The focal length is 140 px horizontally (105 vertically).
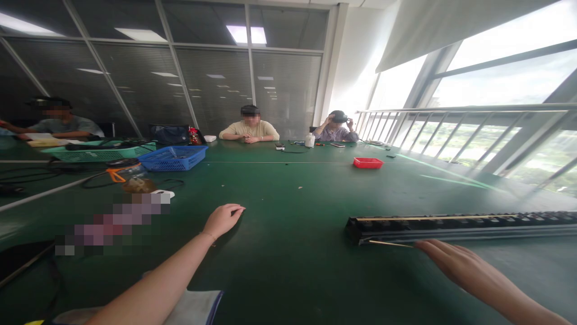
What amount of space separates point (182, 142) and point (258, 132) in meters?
0.759

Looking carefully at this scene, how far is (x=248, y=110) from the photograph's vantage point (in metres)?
1.492

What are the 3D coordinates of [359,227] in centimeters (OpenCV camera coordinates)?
(16.8, 20.1, 32.8)

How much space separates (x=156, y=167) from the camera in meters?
0.739

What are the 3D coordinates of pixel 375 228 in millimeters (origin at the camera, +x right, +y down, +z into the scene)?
(210, 211, 338)

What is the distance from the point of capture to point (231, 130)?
160.9 cm

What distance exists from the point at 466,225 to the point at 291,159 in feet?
2.629

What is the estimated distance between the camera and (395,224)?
0.342 meters

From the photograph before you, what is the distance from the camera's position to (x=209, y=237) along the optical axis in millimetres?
308

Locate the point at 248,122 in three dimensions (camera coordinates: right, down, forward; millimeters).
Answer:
(-450, -587, 1594)

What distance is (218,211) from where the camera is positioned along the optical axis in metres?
0.379

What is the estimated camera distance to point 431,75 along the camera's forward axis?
4.713ft

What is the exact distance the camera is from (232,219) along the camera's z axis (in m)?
0.369

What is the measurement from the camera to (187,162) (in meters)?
0.742
